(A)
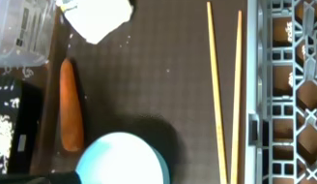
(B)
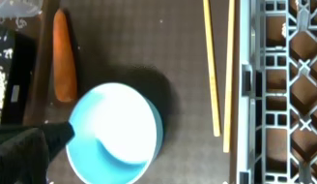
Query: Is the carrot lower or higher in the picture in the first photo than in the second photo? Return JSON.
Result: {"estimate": "lower"}
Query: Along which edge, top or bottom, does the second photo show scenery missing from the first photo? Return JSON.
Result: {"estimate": "bottom"}
